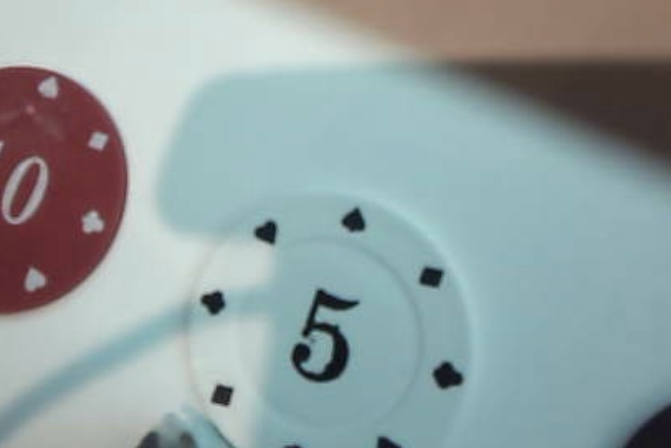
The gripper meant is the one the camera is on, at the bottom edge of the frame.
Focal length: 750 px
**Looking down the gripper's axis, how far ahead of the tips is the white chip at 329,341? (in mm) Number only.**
12

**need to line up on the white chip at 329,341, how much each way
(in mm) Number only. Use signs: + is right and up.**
[+21, +4]

